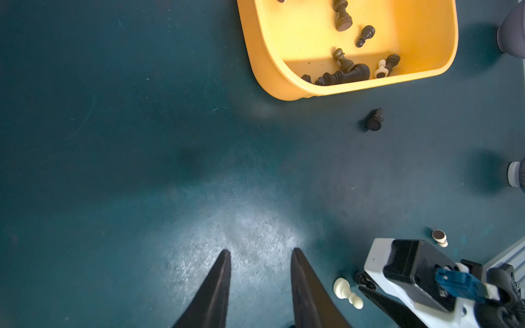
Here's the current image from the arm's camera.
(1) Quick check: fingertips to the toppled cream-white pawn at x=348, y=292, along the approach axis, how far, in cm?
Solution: 6.5
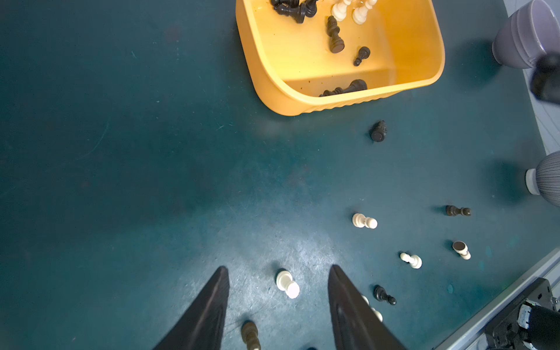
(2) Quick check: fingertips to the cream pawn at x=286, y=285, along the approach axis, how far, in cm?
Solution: 5.6
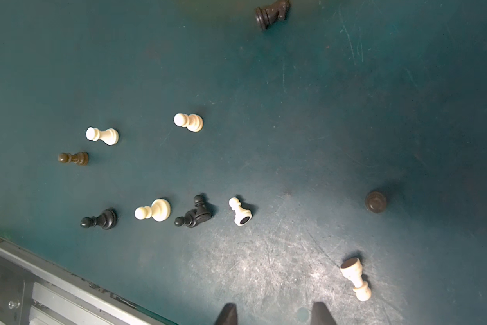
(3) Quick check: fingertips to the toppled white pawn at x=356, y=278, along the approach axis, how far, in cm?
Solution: 8.5
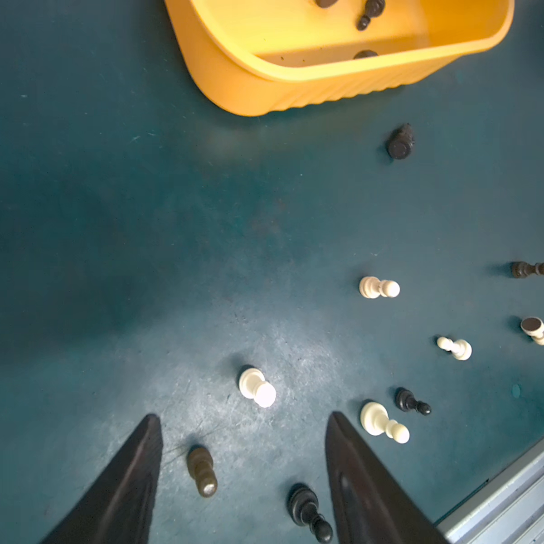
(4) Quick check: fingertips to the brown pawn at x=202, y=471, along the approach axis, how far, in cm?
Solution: 4.1
